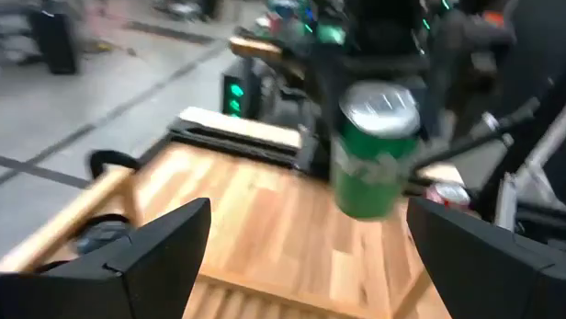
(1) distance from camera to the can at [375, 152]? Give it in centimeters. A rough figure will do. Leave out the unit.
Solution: 22
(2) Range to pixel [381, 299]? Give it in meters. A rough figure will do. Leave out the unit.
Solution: 0.45
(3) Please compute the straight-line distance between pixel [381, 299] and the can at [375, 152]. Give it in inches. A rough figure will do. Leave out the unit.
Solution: 13
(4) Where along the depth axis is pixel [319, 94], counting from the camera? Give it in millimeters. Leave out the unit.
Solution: 268
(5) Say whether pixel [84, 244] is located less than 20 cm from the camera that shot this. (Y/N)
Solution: N
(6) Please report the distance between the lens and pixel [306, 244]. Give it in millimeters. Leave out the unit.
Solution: 514
